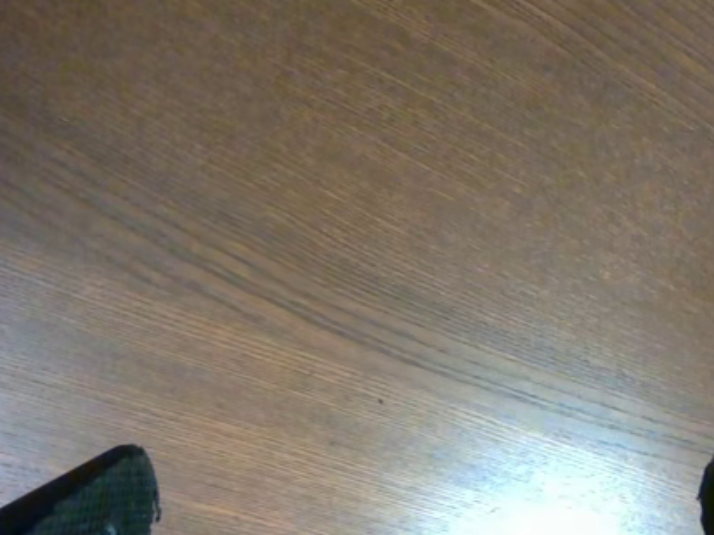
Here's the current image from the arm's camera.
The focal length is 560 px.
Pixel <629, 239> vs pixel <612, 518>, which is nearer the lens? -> pixel <629, 239>
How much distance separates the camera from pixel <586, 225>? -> 26.6 centimeters
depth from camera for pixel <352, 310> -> 26.8 centimeters
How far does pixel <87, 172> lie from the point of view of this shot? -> 24.5 centimeters
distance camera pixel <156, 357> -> 26.7 centimeters
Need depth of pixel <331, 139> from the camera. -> 24.8 centimeters
